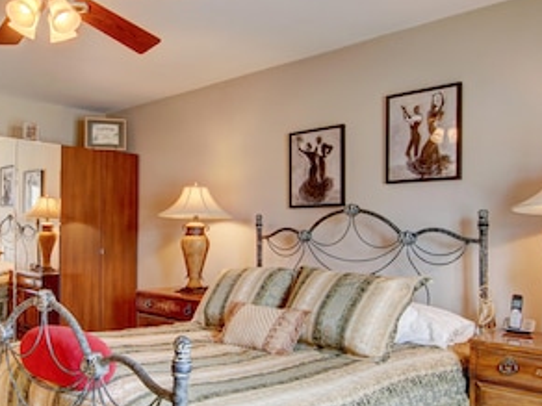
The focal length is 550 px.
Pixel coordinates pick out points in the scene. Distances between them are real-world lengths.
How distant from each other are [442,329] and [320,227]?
115 cm

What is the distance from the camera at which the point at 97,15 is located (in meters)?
2.24

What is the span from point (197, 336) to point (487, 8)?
225 cm

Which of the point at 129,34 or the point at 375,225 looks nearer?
the point at 129,34

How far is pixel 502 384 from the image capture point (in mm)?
2435

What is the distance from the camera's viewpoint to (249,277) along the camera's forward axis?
123 inches

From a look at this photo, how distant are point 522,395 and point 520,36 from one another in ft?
5.65

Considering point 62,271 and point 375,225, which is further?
point 62,271

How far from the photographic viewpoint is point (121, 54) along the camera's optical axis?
11.6ft

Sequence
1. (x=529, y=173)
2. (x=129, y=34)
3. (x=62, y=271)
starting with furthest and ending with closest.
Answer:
(x=62, y=271) > (x=529, y=173) > (x=129, y=34)

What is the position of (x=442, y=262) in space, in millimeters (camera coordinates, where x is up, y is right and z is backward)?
(-333, 907, -3168)

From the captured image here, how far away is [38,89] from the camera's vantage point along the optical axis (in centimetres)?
433

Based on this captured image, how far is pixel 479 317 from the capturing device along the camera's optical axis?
2845mm

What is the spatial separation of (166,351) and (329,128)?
1906 millimetres

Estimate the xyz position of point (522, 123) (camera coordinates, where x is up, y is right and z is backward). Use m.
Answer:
(0.38, 1.20, -2.96)

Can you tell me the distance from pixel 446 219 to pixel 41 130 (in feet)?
11.4

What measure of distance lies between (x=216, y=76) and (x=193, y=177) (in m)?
0.82

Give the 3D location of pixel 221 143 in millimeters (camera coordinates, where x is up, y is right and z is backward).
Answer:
(452, -401, -4231)

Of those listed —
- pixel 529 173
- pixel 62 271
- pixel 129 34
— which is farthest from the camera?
pixel 62 271

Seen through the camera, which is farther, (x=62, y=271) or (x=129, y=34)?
(x=62, y=271)

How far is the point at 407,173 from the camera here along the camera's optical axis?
130 inches

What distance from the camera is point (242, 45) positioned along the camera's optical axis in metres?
3.46

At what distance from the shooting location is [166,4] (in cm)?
279
